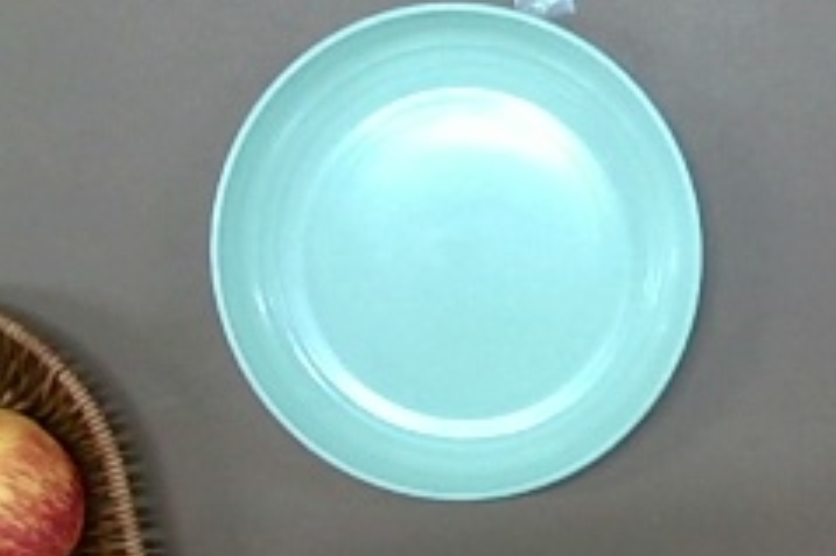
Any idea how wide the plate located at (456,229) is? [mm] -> 194 mm
